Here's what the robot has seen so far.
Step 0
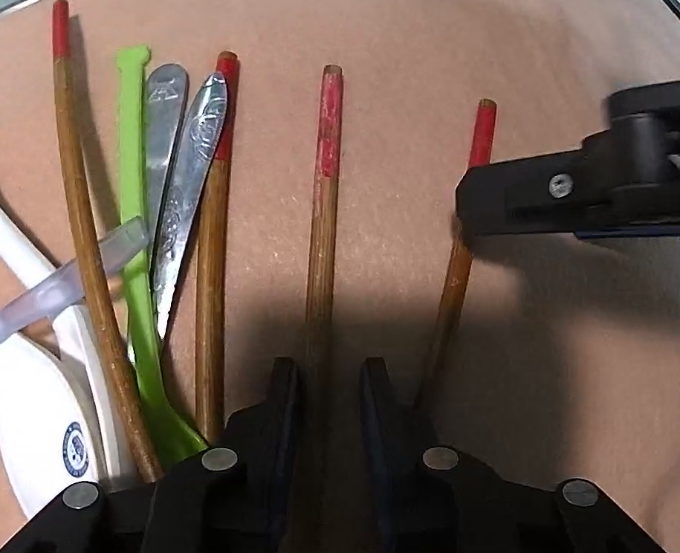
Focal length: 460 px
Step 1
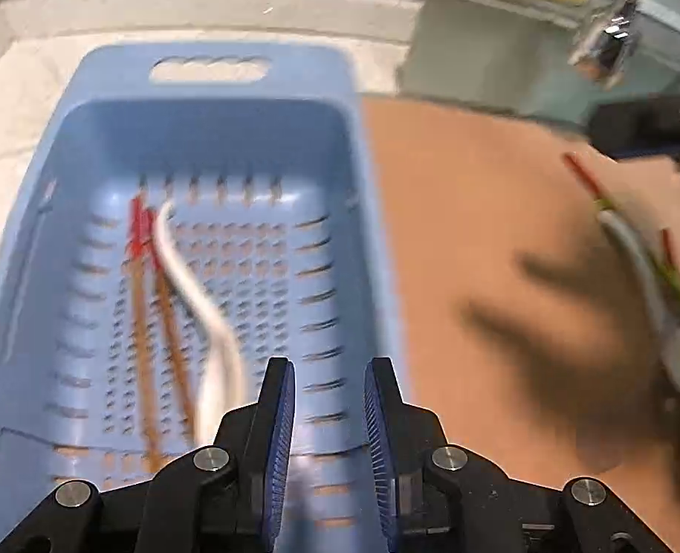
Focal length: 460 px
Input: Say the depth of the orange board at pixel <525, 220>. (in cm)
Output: 29.6
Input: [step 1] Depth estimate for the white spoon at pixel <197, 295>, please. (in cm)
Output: 24.0
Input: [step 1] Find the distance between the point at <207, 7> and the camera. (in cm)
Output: 37.9
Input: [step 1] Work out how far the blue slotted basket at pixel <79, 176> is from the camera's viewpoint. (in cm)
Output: 23.7
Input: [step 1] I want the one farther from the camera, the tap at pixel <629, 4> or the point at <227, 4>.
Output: point at <227, 4>
